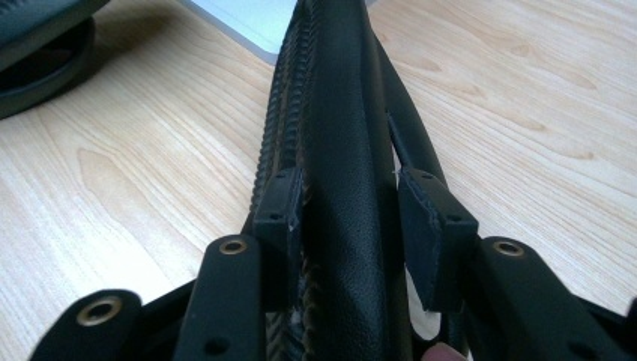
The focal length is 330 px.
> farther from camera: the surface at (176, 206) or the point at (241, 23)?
The point at (241, 23) is the farther one.
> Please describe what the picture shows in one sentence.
A black gripper is positioned with its jaws on either side of a black, leather-like item with a braided texture along one side, above a light wood-grain surface.
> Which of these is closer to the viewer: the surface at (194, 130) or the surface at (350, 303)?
Pretty sure it's the surface at (350, 303).
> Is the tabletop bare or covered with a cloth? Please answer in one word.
Bare
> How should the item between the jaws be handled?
Grip it gently from both sides.
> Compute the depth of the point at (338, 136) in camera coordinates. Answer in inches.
Maybe 4.9 inches.
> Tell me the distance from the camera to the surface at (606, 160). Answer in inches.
Looks like 8.4 inches.
